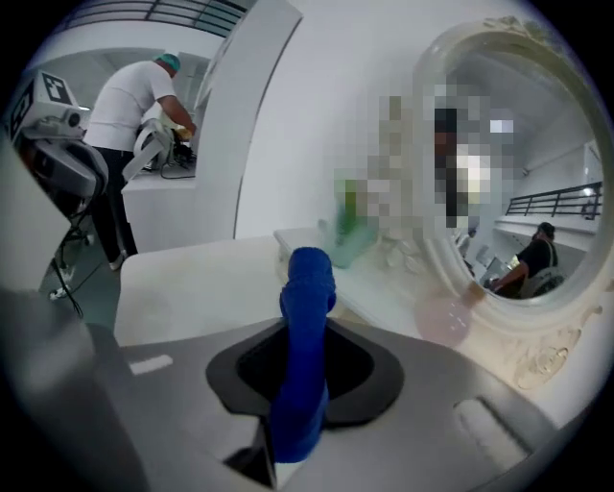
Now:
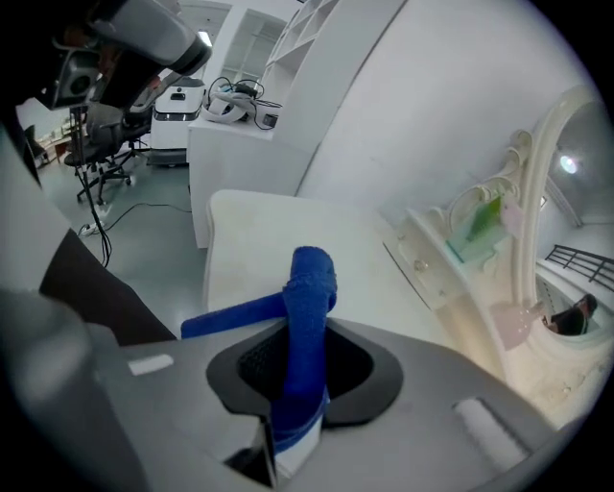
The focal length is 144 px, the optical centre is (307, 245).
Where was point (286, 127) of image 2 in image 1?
[207, 171]
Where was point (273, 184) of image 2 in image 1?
[211, 226]
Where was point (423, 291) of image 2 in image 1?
hidden
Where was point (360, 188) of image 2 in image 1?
[275, 214]
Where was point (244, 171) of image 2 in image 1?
[179, 220]
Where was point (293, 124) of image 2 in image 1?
[213, 167]
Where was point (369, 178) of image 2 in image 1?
[280, 202]
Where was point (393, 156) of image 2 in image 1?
[292, 176]
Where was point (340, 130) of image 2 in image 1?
[254, 163]
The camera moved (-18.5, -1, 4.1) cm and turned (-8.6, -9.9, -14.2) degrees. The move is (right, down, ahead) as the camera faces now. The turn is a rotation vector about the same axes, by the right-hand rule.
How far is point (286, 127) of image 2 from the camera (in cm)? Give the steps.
Match in image 1: (207, 171)
Lens distortion: too large to triangulate
Depth ≈ 54.0 cm
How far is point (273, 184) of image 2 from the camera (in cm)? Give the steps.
Match in image 1: (211, 226)
Lens distortion: too large to triangulate
Depth ≈ 76.0 cm
